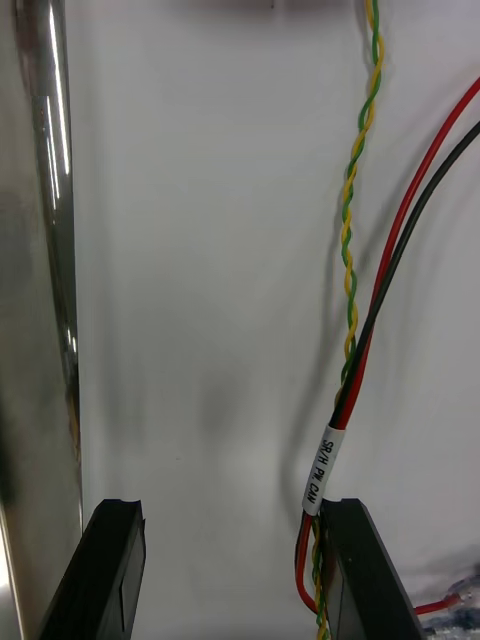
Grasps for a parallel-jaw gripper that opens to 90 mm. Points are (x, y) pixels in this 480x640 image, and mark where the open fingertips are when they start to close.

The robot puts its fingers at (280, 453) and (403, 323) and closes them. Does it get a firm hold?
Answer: No

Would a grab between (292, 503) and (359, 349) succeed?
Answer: No

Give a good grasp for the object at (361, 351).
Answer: [[289, 381], [387, 415]]

